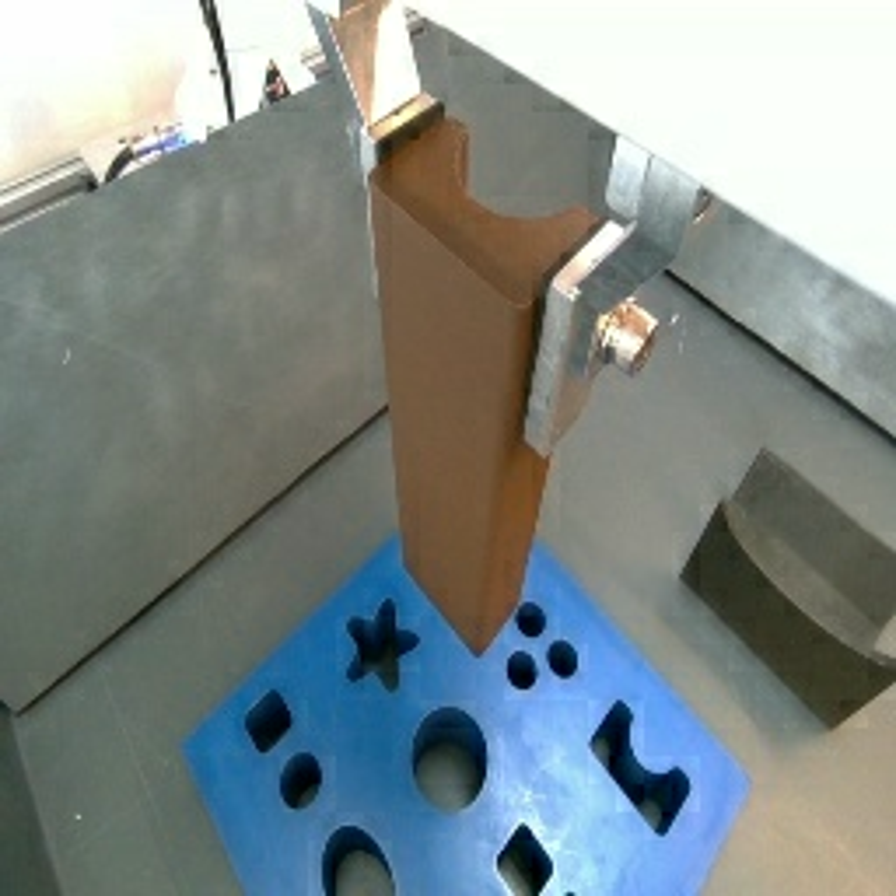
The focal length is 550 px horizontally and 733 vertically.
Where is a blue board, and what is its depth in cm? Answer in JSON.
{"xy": [561, 747], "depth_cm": 30.5}
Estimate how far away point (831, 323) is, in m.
0.487
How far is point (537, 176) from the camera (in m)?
0.560
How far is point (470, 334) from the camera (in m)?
0.126
